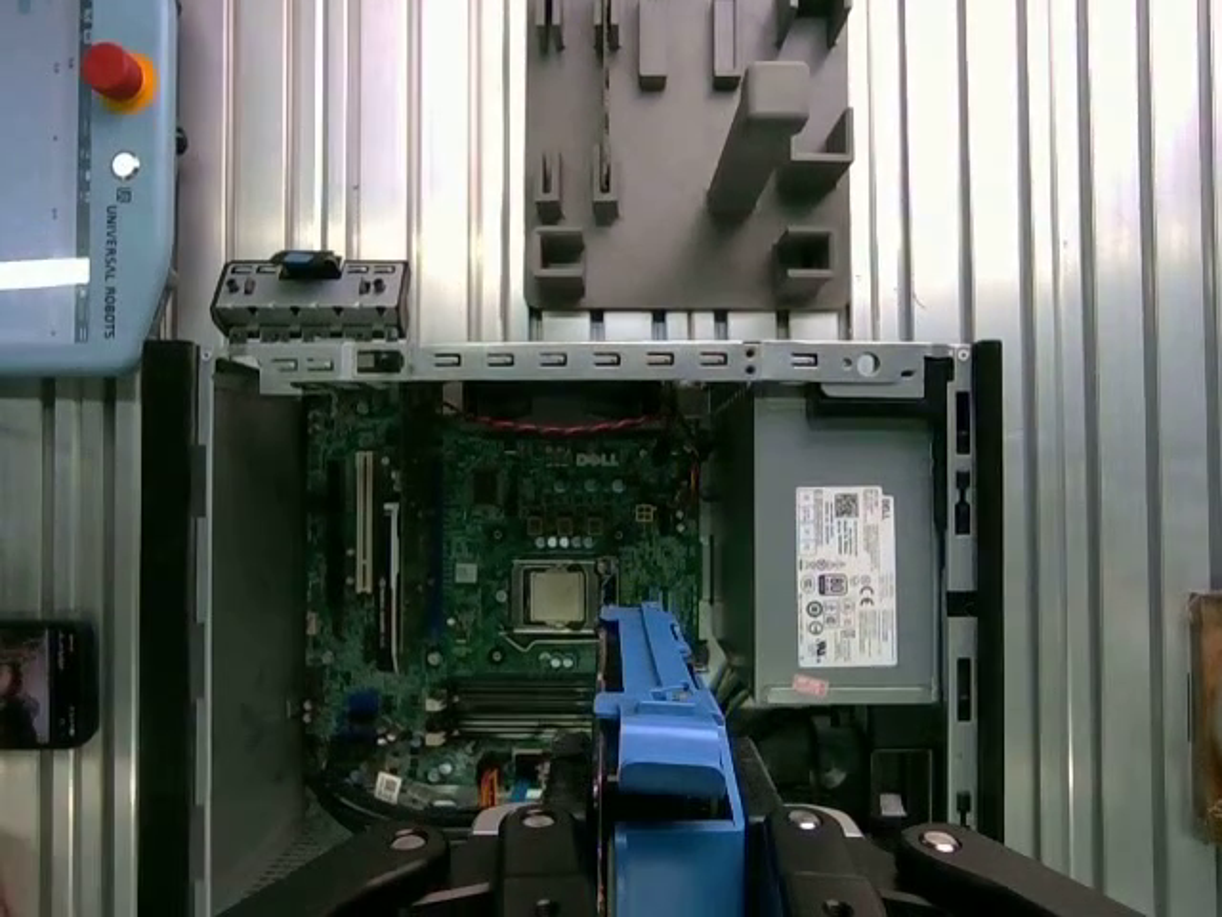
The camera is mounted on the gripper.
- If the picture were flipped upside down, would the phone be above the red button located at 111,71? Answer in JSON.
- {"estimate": "yes"}
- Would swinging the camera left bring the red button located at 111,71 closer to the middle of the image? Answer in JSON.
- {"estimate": "yes"}
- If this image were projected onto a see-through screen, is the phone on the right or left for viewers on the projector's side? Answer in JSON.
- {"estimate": "left"}
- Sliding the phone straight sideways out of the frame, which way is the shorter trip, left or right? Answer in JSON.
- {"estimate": "left"}
